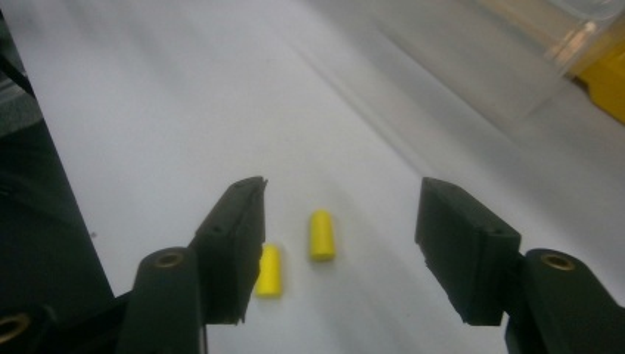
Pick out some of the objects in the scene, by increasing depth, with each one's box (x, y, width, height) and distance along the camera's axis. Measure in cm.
- yellow plastic object: [255, 243, 27, 55]; 15.0 cm
- yellow plastic object: [310, 209, 25, 52]; 15.7 cm
- clear plastic container: [373, 0, 252, 122]; 21.5 cm

